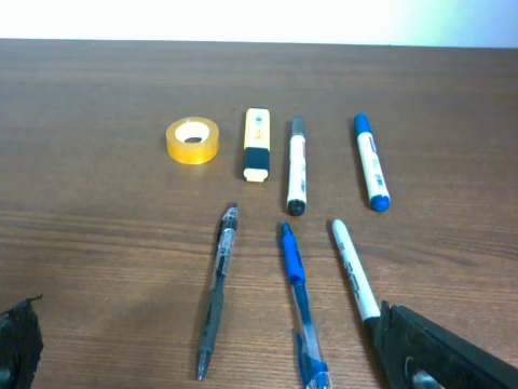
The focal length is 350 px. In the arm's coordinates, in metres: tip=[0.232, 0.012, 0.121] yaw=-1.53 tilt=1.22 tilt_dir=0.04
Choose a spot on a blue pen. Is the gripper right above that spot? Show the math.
Blue pen: at (313, 366)
Spot straight below the gripper: below the image
Error right in the image ≈ 0.059 m
Error up in the image ≈ 0.032 m
Image right, in the arm's axes = (cos(yaw), sin(yaw)) = (cos(-1.53), sin(-1.53)) = (0.041, -0.999)
Image up, in the arm's axes = (-sin(yaw), cos(yaw)) = (0.999, 0.041)
Move = error right * image right + error up * image up = 0.059 * (0.041, -0.999) + 0.032 * (0.999, 0.041) = (0.034, -0.058) m
New position = tip + move = (0.232, 0.012) + (0.034, -0.058) = (0.266, -0.046) m
Length of the move = sqrt(0.034^2 + (-0.058)^2) = 0.067 m
Lined up (within 0.02 m)? 0.067 >= 0.02, so no
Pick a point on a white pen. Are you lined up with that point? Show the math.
White pen: at (298, 156)
Spot straight below the gripper: below the image
Error right in the image ≈ 0.079 m
Error up in the image ≈ 0.219 m
Image right, in the arm's axes = (cos(yaw), sin(yaw)) = (cos(-1.53), sin(-1.53)) = (0.041, -0.999)
Image up, in the arm's axes = (-sin(yaw), cos(yaw)) = (0.999, 0.041)
Move = error right * image right + error up * image up = 0.079 * (0.041, -0.999) + 0.219 * (0.999, 0.041) = (0.222, -0.070) m
New position = tip + move = (0.232, 0.012) + (0.222, -0.070) = (0.454, -0.058) m
Length of the move = sqrt(0.222^2 + (-0.070)^2) = 0.233 m
Lined up (within 0.02 m)? 0.233 >= 0.02, so no
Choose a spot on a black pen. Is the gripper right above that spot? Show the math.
Black pen: at (229, 222)
Spot straight below the gripper: below the image
Error right in the image ≈ 0.013 m
Error up in the image ≈ 0.143 m
Image right, in the arm's axes = (cos(yaw), sin(yaw)) = (cos(-1.53), sin(-1.53)) = (0.041, -0.999)
Image up, in the arm's axes = (-sin(yaw), cos(yaw)) = (0.999, 0.041)
Move = error right * image right + error up * image up = 0.013 * (0.041, -0.999) + 0.143 * (0.999, 0.041) = (0.143, -0.007) m
New position = tip + move = (0.232, 0.012) + (0.143, -0.007) = (0.375, 0.005) m
Length of the move = sqrt(0.143^2 + (-0.007)^2) = 0.143 m
Lined up (within 0.02 m)? 0.143 >= 0.02, so no
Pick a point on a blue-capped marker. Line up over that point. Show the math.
Blue-capped marker: at (380, 199)
Spot straight below the gripper: below the image
Error right in the image ≈ 0.142 m
Error up in the image ≈ 0.166 m
Image right, in the arm's axes = (cos(yaw), sin(yaw)) = (cos(-1.53), sin(-1.53)) = (0.041, -0.999)
Image up, in the arm's axes = (-sin(yaw), cos(yaw)) = (0.999, 0.041)
Move = error right * image right + error up * image up = 0.142 * (0.041, -0.999) + 0.166 * (0.999, 0.041) = (0.172, -0.135) m
New position = tip + move = (0.232, 0.012) + (0.172, -0.135) = (0.404, -0.123) m
Length of the move = sqrt(0.172^2 + (-0.135)^2) = 0.219 m
Lined up before the move (within 0.02 m)? 0.219 >= 0.02, so no
